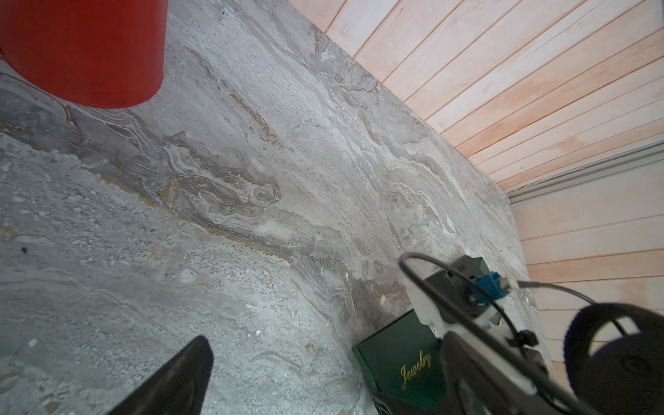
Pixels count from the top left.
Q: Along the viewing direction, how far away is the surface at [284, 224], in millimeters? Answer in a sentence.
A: Relative to the camera, the surface at [284, 224] sits at a depth of 232 millimeters.
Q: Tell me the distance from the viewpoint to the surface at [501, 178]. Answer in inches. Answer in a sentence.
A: The surface at [501, 178] appears at a camera distance of 27.1 inches.
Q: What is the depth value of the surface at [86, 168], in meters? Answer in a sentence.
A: The distance from the camera to the surface at [86, 168] is 0.156 meters.
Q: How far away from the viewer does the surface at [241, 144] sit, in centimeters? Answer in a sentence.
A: The surface at [241, 144] appears at a camera distance of 22.9 centimeters.
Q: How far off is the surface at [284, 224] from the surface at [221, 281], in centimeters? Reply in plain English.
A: Straight-line distance, the surface at [221, 281] to the surface at [284, 224]: 7.4 centimeters.
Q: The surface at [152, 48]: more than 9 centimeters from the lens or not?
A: yes
